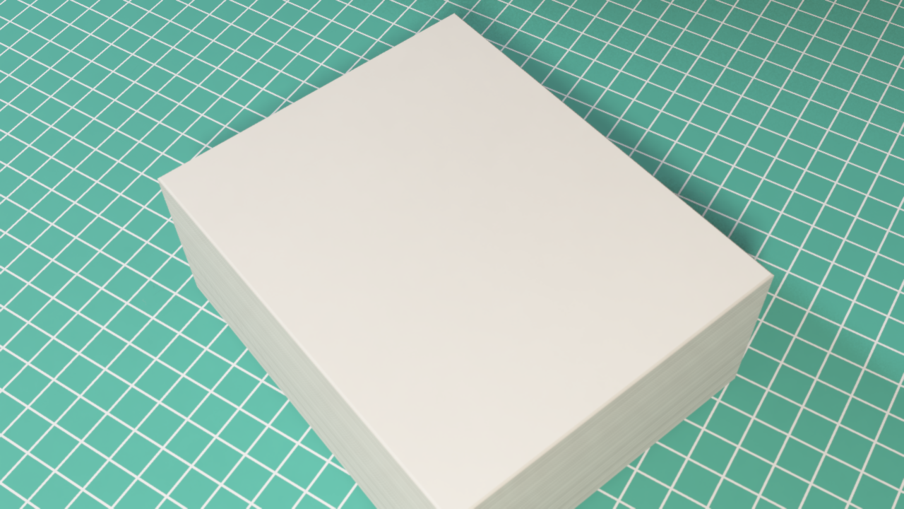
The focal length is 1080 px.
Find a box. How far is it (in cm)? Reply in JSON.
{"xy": [464, 279], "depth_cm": 34.4}
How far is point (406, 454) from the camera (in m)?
0.308
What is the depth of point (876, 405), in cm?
39.0
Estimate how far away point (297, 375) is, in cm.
35.8
